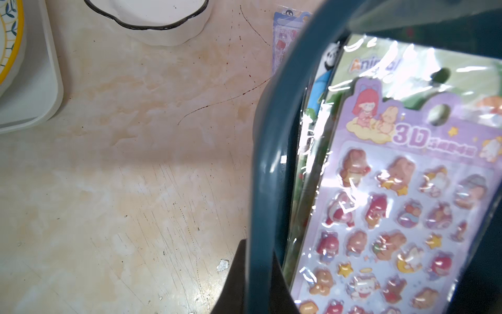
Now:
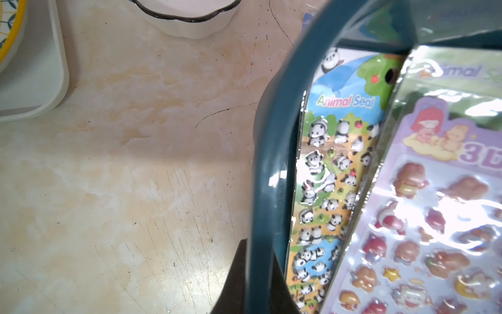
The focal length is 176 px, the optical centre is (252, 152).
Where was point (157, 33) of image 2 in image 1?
[139, 44]
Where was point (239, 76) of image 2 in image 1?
[216, 75]
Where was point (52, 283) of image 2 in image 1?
[54, 274]
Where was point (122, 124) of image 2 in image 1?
[111, 127]
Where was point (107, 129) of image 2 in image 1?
[98, 133]
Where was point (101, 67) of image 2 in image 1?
[91, 78]
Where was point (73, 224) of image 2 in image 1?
[71, 219]
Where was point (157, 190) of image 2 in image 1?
[145, 185]
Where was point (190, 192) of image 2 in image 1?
[175, 185]
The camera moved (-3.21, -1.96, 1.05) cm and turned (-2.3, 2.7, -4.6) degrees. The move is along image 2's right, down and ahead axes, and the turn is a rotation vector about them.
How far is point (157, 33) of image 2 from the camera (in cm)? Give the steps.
Match in image 1: (139, 44)
Lens distortion: small, but non-square pixels can throw off triangulation
Depth by eye ≈ 18.2 cm
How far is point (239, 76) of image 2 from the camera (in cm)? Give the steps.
Match in image 1: (216, 75)
Lens distortion: small, but non-square pixels can throw off triangulation
Depth by eye ≈ 19.8 cm
